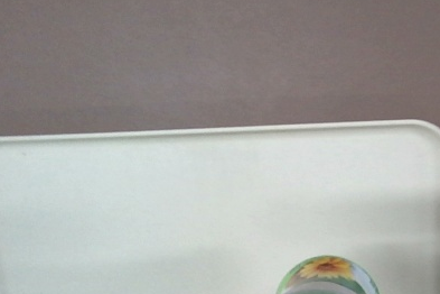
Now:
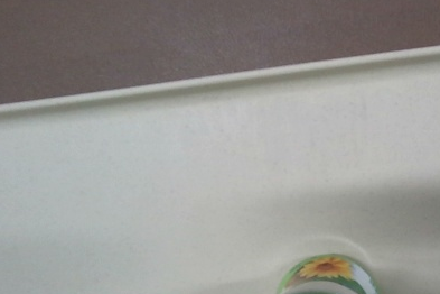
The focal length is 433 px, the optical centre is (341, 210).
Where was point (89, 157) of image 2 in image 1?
[78, 166]
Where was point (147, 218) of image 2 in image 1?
[112, 207]
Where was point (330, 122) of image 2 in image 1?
[229, 159]
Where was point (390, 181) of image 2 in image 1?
[263, 198]
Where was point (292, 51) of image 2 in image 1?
[208, 113]
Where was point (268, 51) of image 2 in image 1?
[193, 112]
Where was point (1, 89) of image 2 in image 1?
[26, 119]
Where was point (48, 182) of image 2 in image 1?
[52, 179]
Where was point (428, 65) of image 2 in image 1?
[289, 130]
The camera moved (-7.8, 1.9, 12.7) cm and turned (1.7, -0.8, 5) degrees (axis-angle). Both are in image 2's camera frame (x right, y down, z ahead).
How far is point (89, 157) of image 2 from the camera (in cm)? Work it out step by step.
Same point in image 1: (78, 166)
Lens distortion: small
Corrected for the turn = (78, 166) rotated by (-1.7, 0.8, -5) degrees = (84, 202)
Shift in y = 202 - 157 = 45 px
Pixels from centre = 202 - 210 = -8 px
Depth = (focal length · move down - pixels from centre · move ahead) / shift = (433 · 1.9 - (-8) · 12.7) / 45 = (822.7 - (-101.6)) / 45 = 924.3 / 45 = 20.5 cm
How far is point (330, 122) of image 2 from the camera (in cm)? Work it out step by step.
Same point in image 1: (229, 159)
Lens distortion: small
Corrected for the turn = (229, 159) rotated by (-1.7, 0.8, -5) degrees = (232, 182)
Shift in x = 232 - 330 = -98 px
Pixels from centre = 232 - 341 = -109 px
Depth = (focal length · move right - pixels from centre · move ahead) / shift = (433 · (-7.8) - (-109) · 12.7) / (-98) = (-3377.4 - (-1384.3)) / (-98) = -1993.1 / (-98) = 20.3 cm
